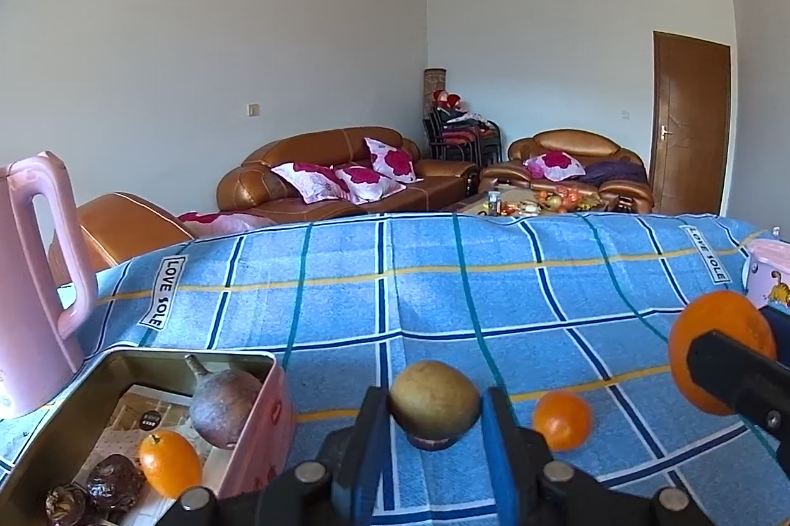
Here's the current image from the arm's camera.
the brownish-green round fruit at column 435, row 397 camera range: 11.3 cm
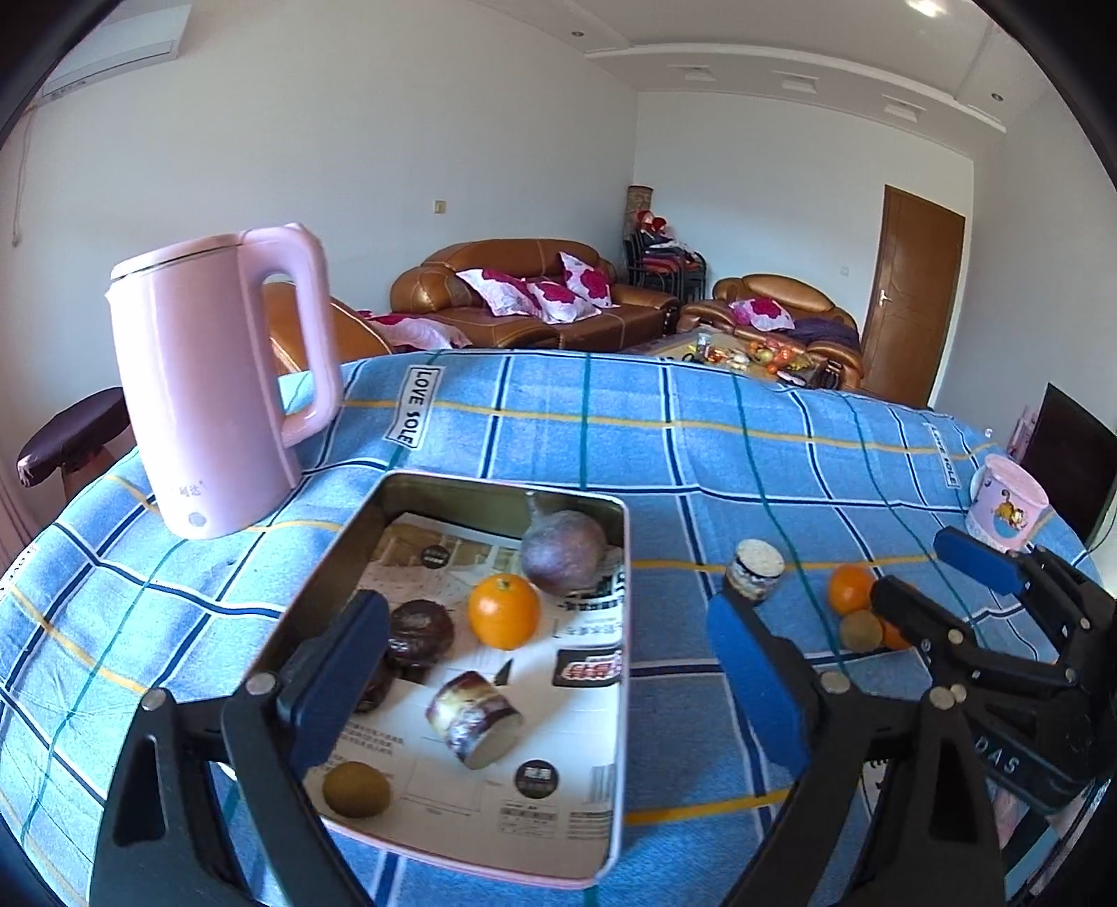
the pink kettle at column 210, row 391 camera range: 22.2 cm
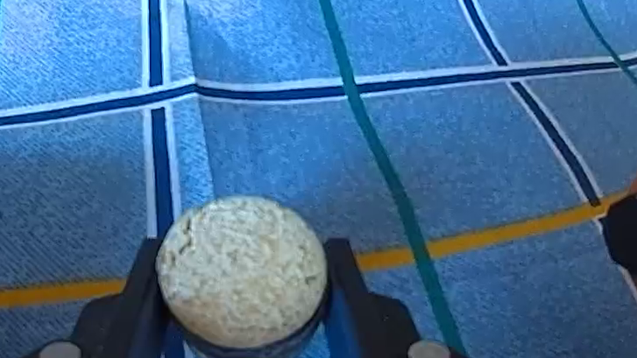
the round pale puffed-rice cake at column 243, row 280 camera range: 10.0 cm
